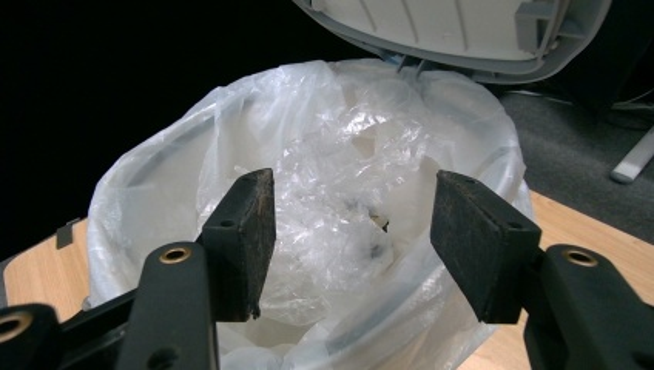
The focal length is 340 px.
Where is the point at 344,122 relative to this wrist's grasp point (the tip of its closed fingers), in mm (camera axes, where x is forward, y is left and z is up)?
(121, -4, 50)

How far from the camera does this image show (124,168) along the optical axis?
0.19 meters

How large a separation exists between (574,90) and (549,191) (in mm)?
572

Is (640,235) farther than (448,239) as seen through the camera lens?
Yes

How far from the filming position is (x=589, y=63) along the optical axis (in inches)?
53.73

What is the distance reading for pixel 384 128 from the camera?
0.23m

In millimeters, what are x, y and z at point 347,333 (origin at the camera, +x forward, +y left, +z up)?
(110, -7, -49)

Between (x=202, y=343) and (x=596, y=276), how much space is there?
0.232ft

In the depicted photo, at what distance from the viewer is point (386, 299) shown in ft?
0.38

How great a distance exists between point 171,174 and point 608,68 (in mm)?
1666

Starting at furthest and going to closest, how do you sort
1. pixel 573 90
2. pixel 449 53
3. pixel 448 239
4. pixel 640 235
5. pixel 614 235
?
pixel 573 90
pixel 640 235
pixel 614 235
pixel 449 53
pixel 448 239

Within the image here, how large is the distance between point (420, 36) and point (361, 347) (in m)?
0.17

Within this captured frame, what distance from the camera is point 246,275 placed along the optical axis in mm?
76

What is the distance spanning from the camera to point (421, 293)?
114 millimetres

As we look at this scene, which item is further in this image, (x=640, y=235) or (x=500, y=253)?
(x=640, y=235)

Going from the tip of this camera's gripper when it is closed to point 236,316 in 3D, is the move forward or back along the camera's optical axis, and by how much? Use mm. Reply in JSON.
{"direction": "back", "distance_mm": 35}

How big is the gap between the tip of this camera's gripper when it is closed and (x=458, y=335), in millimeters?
111

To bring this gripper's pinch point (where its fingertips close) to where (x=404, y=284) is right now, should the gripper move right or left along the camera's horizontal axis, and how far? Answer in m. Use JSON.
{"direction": "right", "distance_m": 0.019}

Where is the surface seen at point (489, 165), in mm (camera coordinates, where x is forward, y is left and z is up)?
(164, -80, 9)

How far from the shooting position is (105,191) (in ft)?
0.57

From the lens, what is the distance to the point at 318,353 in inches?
4.21

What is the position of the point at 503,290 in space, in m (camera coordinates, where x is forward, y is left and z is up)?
(0.075, -0.040, -0.024)

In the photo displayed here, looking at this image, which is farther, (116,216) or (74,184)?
(74,184)

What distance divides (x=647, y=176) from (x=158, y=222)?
165.1 cm

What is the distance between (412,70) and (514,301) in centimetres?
17.5

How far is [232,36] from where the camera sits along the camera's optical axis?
2.336ft

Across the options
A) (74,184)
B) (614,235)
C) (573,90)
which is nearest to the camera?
(614,235)
